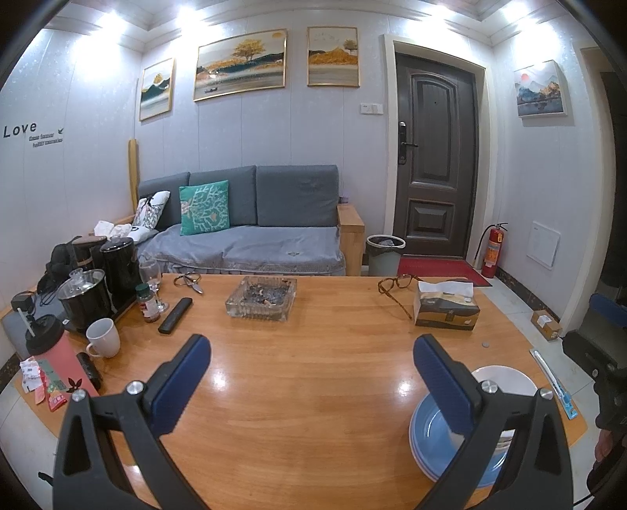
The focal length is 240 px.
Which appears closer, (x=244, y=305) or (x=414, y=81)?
(x=244, y=305)

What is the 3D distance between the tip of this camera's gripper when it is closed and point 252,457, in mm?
264

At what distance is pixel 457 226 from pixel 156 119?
3063 millimetres

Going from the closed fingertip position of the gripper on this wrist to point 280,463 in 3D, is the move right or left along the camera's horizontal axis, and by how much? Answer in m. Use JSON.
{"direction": "left", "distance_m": 0.042}

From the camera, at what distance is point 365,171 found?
1.719 m

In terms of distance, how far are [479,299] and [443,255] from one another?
5.727 feet

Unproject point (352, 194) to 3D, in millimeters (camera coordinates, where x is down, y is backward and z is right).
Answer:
(-551, -1798, 314)

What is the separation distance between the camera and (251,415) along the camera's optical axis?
0.310 metres

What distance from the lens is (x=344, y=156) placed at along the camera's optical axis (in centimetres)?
168.4

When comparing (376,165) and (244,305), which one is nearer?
(244,305)

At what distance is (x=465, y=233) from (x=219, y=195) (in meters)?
2.285

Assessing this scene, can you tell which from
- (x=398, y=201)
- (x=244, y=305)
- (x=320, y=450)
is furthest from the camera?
(x=398, y=201)

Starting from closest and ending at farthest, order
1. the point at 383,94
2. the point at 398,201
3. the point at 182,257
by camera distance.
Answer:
1. the point at 182,257
2. the point at 383,94
3. the point at 398,201

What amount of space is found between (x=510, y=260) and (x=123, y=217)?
3506mm

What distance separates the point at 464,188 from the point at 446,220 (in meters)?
0.376

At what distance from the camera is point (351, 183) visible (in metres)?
1.763

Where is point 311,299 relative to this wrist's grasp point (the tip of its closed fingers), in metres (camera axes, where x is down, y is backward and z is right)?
(0.057, -0.506, -0.002)

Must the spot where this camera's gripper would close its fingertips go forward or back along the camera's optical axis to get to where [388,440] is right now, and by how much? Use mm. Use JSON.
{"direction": "forward", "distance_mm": 134}

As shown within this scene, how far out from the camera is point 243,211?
5.699ft

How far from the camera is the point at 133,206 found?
70.60 inches

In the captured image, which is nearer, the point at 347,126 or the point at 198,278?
the point at 198,278

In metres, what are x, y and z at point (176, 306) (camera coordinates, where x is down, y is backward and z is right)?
(0.110, -0.560, -0.364)

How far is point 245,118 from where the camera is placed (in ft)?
5.201

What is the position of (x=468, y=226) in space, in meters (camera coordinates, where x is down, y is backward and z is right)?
(-0.391, -2.022, 1.565)

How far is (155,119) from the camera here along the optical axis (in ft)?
5.109

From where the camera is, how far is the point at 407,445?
25.2 cm

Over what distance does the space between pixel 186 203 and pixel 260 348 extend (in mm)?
1538
